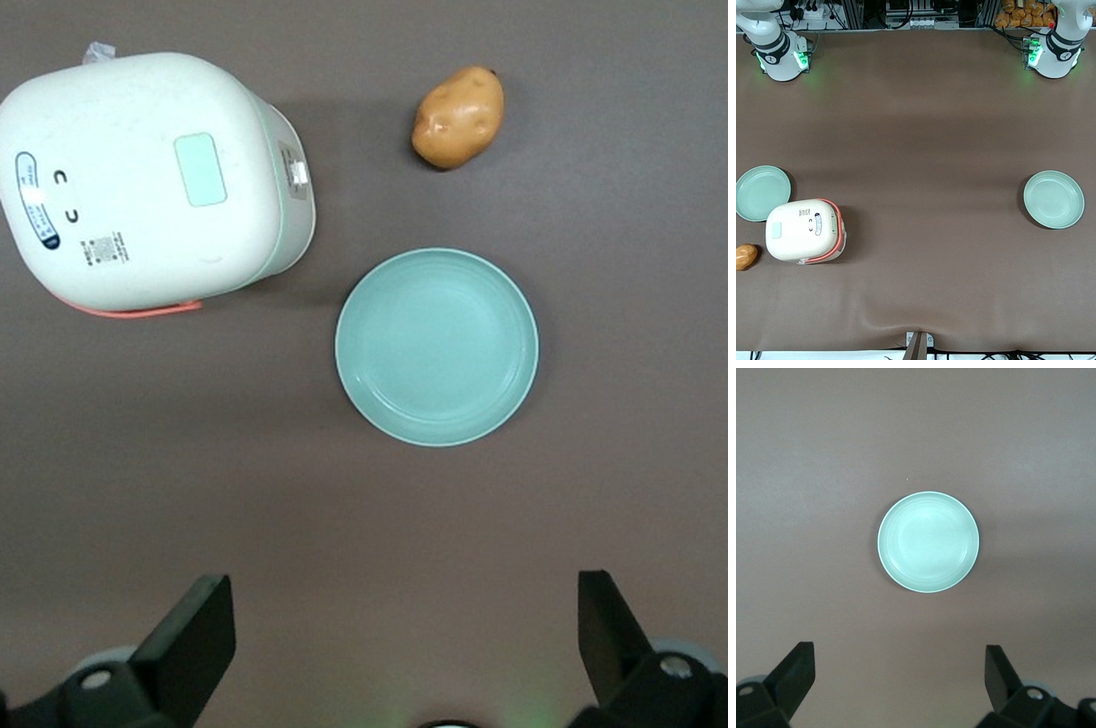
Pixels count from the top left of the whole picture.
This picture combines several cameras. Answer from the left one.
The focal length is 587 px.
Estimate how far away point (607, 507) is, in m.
0.633
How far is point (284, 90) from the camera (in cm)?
54.3
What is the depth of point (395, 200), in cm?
56.4
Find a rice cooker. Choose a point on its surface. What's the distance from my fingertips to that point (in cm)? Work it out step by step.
Where the fingertips would meet: pixel (411, 566), depth ≈ 15.5 cm
Rice cooker: pixel (146, 181), depth ≈ 38.2 cm
Ahead = object depth - fingertip depth = 38.2 - 15.5 = 22.7 cm
Right of the fingertips ≈ -18.9 cm
Down from the fingertips ≈ -17.5 cm
Straight-line distance = sqrt(ahead^2 + right^2 + down^2) = sqrt(22.7^2 + (-18.9)^2 + (-17.5)^2) = 34.3 cm
